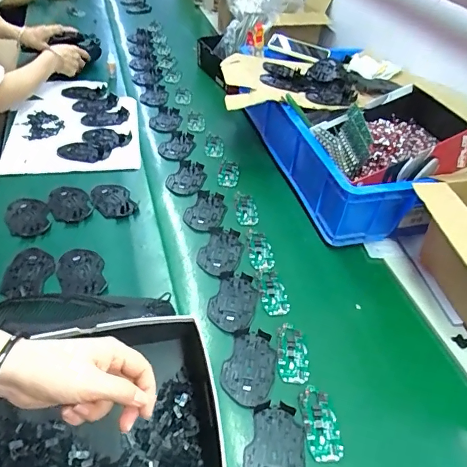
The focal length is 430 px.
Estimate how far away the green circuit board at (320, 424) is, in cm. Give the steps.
Endpoints: (310, 385), (329, 462)
Real size ≈ 10.6 cm
Size in pixels = √((329 - 310)² + (462 - 385)²) = 79 px
Distance = focal length × real size / size in pixels = 430 × 10.6 / 79 = 57.7 cm
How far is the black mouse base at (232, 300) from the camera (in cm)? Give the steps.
Endpoints: (232, 273), (232, 333)
Real size ≈ 10.1 cm
Size in pixels = 333 - 273 = 60 px
Distance = focal length × real size / size in pixels = 430 × 10.1 / 60 = 72.4 cm
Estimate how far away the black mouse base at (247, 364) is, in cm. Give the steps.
Endpoints: (247, 331), (247, 407)
Real size ≈ 11.2 cm
Size in pixels = 407 - 331 = 76 px
Distance = focal length × real size / size in pixels = 430 × 11.2 / 76 = 63.4 cm
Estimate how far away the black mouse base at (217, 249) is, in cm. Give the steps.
Endpoints: (219, 227), (219, 277)
Real size ≈ 9.3 cm
Size in pixels = 277 - 227 = 50 px
Distance = focal length × real size / size in pixels = 430 × 9.3 / 50 = 80.0 cm
